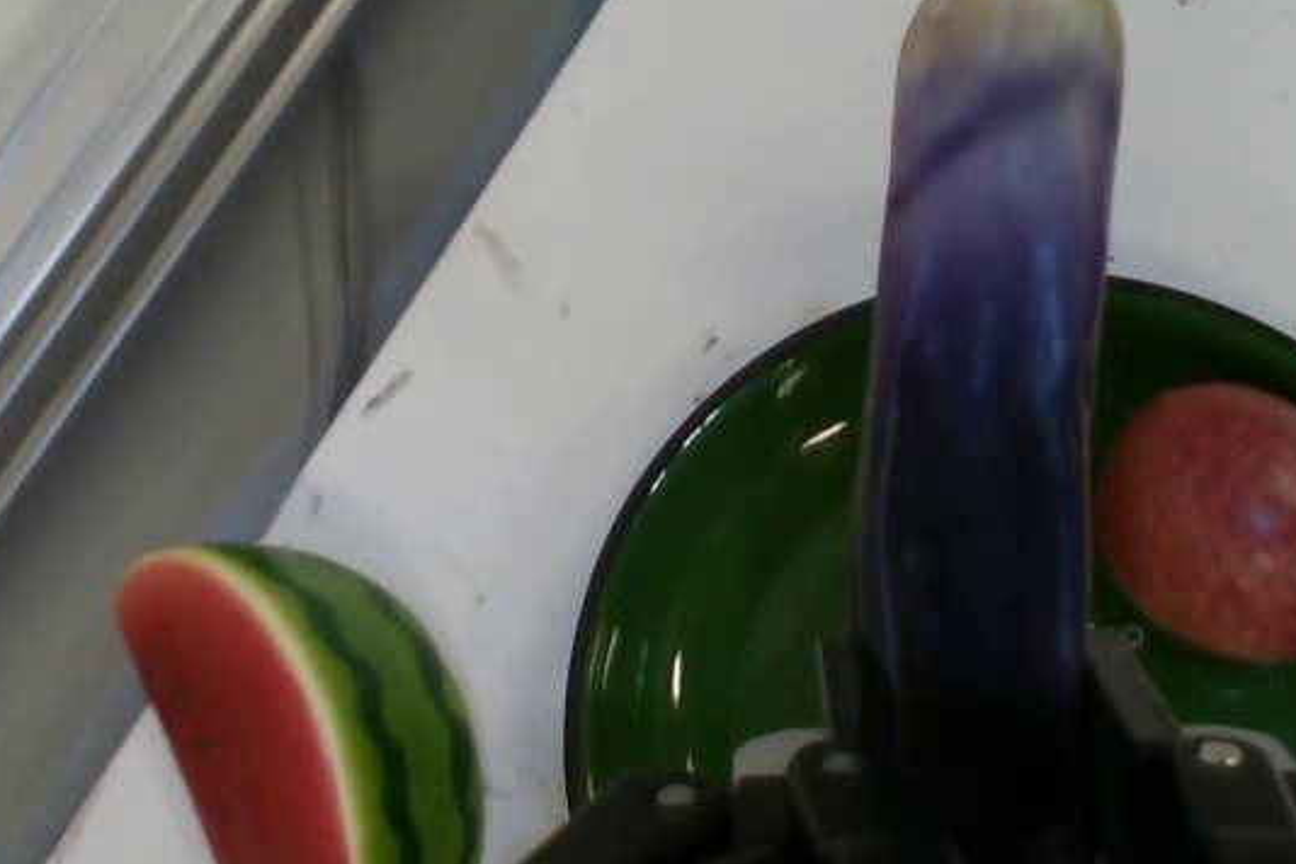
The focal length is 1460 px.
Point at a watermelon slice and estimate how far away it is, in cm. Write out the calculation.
Pixel: (307, 758)
Endpoints: (197, 811), (464, 708)
Size in pixels = sqrt((464 - 197)^2 + (811 - 708)^2) = 286 px
True size: about 7.3 cm
Distance from the camera = focal length * true size / size in pixels = 1460 * 7.3 / 286 = 37.3 cm
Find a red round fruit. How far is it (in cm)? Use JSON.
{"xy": [1241, 518], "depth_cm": 33.2}
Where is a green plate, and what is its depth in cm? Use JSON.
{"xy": [707, 605], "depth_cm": 39.9}
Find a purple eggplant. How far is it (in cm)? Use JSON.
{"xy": [986, 384], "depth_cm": 15.5}
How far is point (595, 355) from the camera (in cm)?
43.4
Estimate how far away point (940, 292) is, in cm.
15.6
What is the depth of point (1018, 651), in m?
0.160
